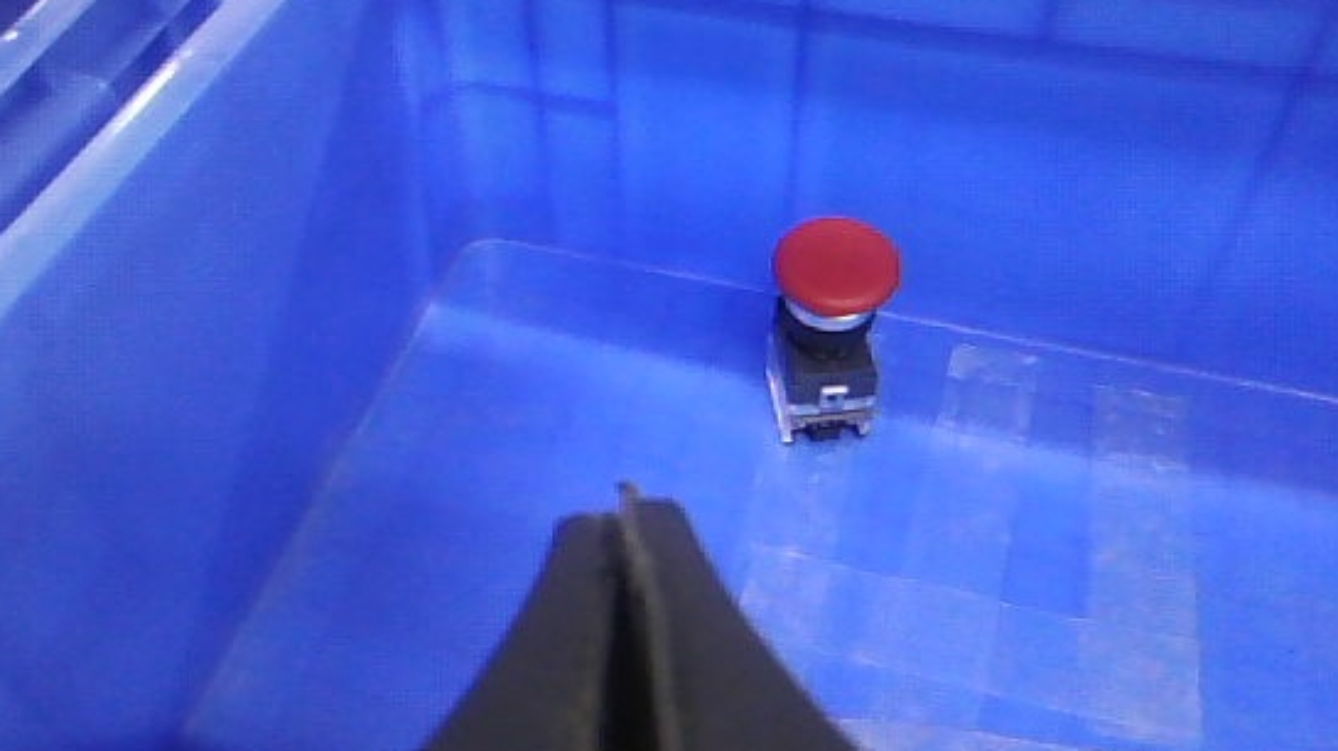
Q: Is less or more of the box @ <200, 494> found on the photo's right half than on its left half? Return JSON.
A: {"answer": "less"}
Q: If the image were flipped top to bottom before planning, on which side, right or left, would the box @ <200, 494> appear? Return JSON.
A: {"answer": "left"}
